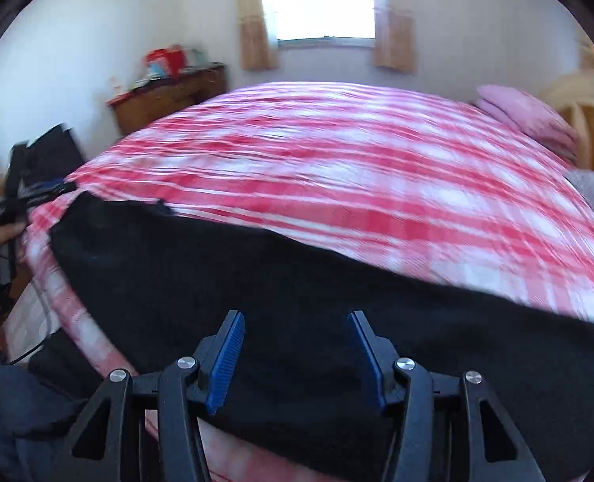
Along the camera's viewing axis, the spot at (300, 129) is 49.2 centimeters out.
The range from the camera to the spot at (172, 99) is 170.2 centimeters.
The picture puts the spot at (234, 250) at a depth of 21.5 centimeters.
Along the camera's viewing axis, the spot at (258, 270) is 19.7 centimeters out.
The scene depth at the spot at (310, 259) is 19.9 centimeters.
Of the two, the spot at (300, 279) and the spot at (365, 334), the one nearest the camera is the spot at (365, 334).
